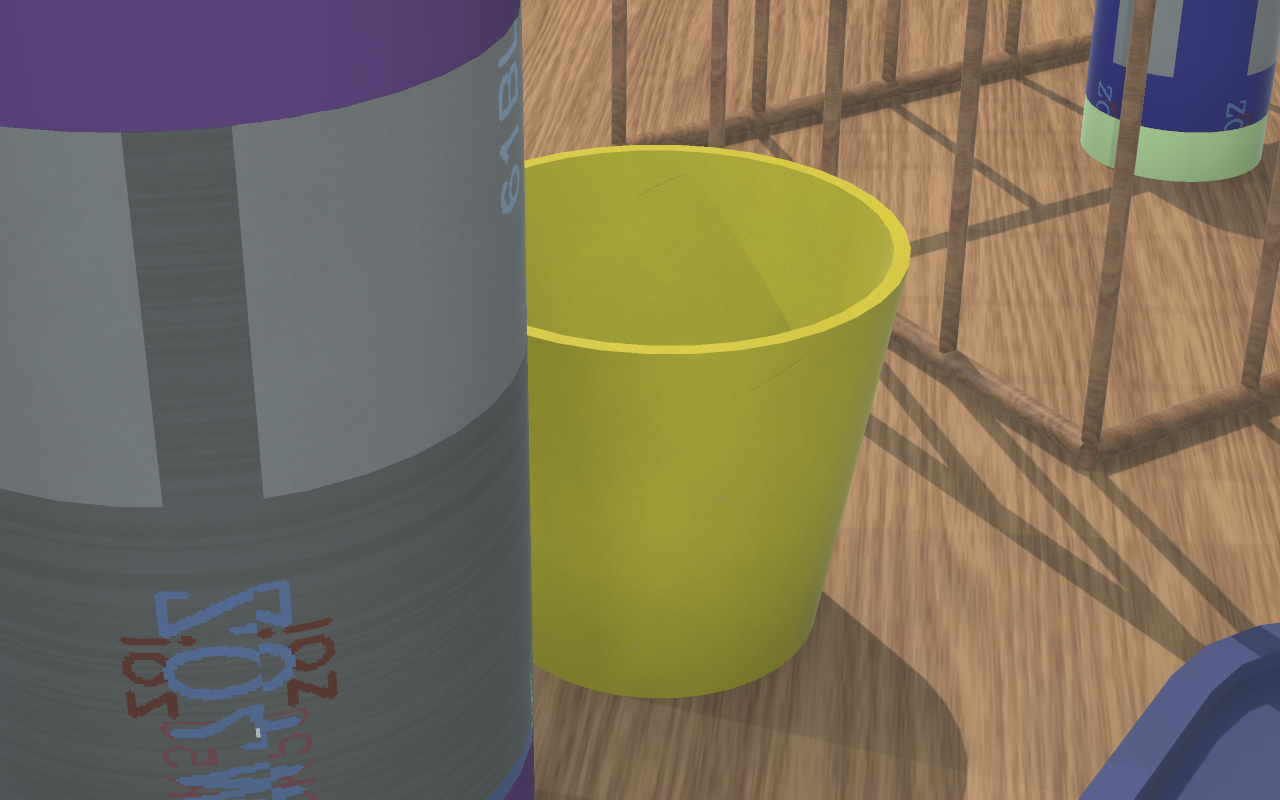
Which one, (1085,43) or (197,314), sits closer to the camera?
(197,314)

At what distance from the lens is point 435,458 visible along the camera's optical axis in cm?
28.2

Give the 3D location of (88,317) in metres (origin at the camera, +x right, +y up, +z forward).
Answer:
(-0.064, 0.010, 0.255)

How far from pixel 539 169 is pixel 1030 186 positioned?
23.2 cm

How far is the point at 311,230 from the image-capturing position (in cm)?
25.6

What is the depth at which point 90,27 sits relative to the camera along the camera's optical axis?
238 millimetres

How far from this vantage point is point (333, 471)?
272mm

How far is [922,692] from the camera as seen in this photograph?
0.414 metres

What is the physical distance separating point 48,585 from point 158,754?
0.090ft

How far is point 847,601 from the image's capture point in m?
0.440

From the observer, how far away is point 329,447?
270 mm

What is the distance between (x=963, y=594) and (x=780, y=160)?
94mm

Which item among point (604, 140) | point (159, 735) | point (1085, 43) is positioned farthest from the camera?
point (1085, 43)

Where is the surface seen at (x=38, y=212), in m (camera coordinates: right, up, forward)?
(-0.068, 0.021, 0.250)

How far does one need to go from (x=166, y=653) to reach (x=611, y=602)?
0.431 ft

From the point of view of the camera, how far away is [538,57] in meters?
0.710

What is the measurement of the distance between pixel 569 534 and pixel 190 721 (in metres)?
0.118

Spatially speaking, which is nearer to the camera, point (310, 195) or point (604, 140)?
point (310, 195)

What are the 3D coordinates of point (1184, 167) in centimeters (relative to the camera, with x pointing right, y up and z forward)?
(15.4, 6.6, 62.4)

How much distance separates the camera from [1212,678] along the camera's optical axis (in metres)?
0.401

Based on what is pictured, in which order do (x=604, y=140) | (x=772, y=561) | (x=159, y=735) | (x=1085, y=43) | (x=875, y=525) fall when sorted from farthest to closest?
1. (x=1085, y=43)
2. (x=604, y=140)
3. (x=875, y=525)
4. (x=772, y=561)
5. (x=159, y=735)

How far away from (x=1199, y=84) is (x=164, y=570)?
41.6 cm
